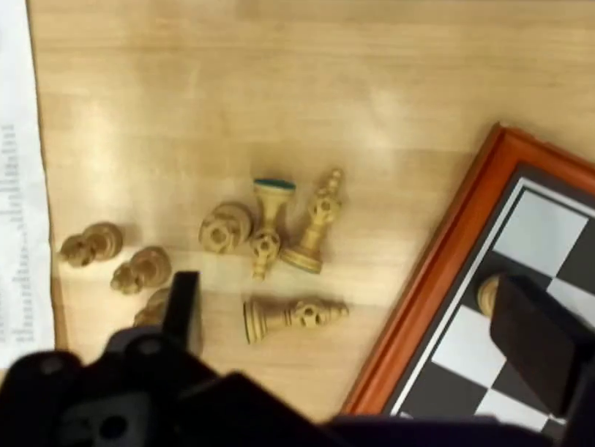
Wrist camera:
Q: Need depth of the spot at pixel (469,216) from the camera. Give it in millimeters.
A: 345 mm.
Q: How far does the camera sit from the spot at pixel (440,18) in millimeters?
A: 350 mm.
Q: In three-dimensional space, how far apart are the spot at pixel (440,18) and the spot at pixel (360,261) in millimeters?
A: 162 mm.
Q: Distance of the spot at pixel (42,208) from the lens in millimeters?
A: 368 mm.
Q: How far away does the spot at pixel (158,38) sit from the point where this was shot in millimeters?
A: 356 mm.
Q: Tell me how far into the scene the spot at pixel (437,244) sits, measured from the camera. Give it in millimeters.
A: 351 mm.
Q: The spot at pixel (360,261): more than 700 mm from the lens or not? Yes or no?
A: No.
Q: How far away does the spot at pixel (503,239) sit from the point where this was shot in millimeters?
A: 345 mm.
